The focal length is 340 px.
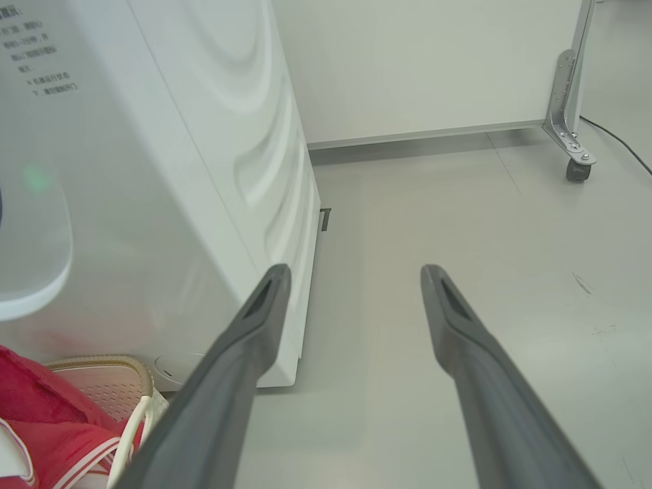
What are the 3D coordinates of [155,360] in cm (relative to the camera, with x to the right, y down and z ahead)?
(-18.3, 12.5, 36.3)

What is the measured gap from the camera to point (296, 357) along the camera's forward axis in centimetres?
42.0

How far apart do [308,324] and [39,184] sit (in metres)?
0.356

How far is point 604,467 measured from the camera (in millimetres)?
305

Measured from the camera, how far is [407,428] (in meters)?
0.370

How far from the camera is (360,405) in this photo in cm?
39.9

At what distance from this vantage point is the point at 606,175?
62.0 cm

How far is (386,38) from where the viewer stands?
61.7 centimetres

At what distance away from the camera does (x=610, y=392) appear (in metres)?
0.352

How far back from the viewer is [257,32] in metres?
0.379

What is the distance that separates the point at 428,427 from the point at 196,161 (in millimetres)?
358

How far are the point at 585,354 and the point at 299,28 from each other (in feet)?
2.255

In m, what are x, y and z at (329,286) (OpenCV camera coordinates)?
(0.005, 0.070, 0.546)

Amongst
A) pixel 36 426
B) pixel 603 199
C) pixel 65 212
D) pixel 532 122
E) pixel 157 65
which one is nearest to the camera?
pixel 157 65

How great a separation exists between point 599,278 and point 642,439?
0.222 meters

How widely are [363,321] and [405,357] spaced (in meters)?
0.079

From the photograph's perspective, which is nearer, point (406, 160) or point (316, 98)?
point (316, 98)

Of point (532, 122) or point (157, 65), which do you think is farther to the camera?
point (532, 122)

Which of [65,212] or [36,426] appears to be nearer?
[65,212]

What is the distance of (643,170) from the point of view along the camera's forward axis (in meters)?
0.611

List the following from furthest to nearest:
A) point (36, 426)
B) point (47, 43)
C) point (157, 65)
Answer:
1. point (36, 426)
2. point (157, 65)
3. point (47, 43)

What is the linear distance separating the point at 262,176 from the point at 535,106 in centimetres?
64.5

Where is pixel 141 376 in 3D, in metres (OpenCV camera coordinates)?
(-0.179, 0.129, 0.330)
